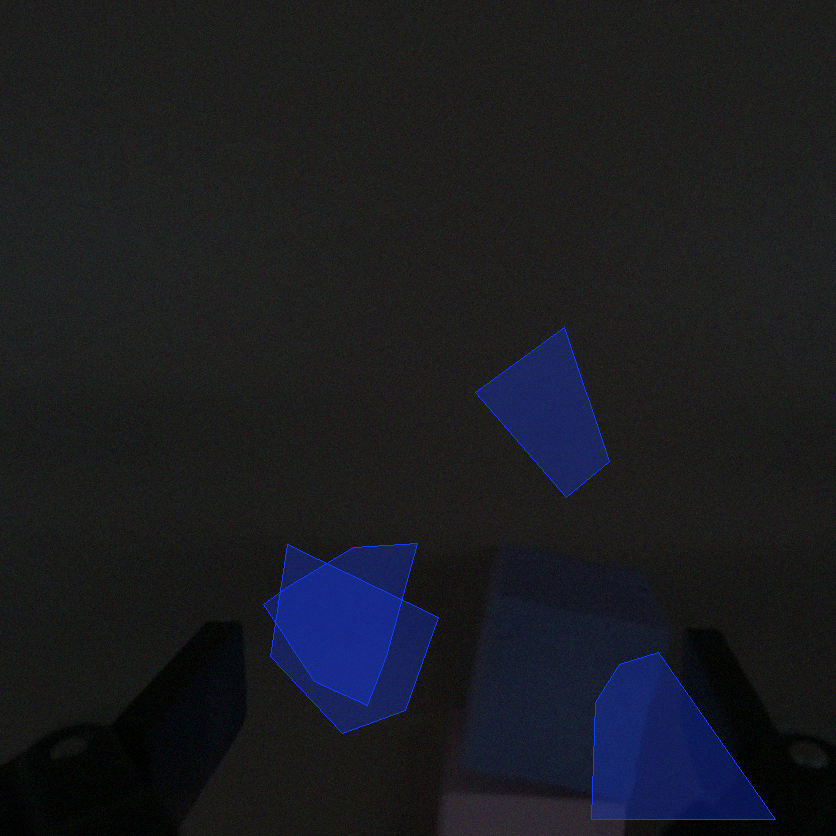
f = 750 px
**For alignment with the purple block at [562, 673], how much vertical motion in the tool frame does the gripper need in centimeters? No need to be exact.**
4 cm down

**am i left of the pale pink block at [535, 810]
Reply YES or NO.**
YES

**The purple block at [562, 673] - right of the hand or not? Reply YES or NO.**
YES

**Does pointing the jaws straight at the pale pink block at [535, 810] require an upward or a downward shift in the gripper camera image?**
down

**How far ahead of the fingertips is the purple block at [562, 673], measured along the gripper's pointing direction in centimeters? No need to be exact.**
~7 cm

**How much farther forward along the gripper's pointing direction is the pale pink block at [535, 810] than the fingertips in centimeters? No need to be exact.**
~7 cm

